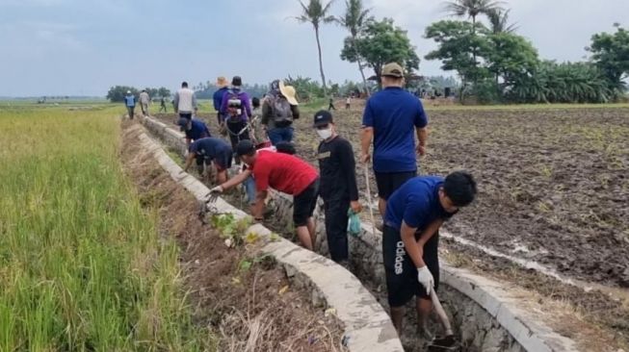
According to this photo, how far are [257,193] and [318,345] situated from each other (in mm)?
2078

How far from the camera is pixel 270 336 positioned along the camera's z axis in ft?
10.6

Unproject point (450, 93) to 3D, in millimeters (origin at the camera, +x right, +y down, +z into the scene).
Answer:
(8715, -5284, 39812)

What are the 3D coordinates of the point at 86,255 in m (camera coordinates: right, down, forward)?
(-1.43, 0.50, 3.90)

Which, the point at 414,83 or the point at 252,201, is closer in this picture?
the point at 252,201

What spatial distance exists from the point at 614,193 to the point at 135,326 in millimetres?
5334

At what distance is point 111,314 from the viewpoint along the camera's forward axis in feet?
10.3

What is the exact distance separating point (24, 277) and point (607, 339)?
120 inches

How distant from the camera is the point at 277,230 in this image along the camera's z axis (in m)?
6.12

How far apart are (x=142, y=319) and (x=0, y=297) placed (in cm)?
72

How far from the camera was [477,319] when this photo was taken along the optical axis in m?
3.44

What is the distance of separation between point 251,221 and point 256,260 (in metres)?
0.87

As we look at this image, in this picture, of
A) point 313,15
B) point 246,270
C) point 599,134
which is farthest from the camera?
point 313,15

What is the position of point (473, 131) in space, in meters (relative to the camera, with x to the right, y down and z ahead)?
(4.10, -1.16, 16.02)

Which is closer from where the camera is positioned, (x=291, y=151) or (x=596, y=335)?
(x=596, y=335)

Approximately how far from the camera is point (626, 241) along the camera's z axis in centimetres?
491

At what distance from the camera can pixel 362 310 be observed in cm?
319

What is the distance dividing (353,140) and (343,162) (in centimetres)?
964

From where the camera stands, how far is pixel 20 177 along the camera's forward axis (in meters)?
6.83

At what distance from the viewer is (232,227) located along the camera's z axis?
4.87 meters

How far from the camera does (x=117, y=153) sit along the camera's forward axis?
11602mm

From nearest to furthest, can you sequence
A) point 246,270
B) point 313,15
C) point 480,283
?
point 480,283 < point 246,270 < point 313,15

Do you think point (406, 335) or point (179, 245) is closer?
point (406, 335)
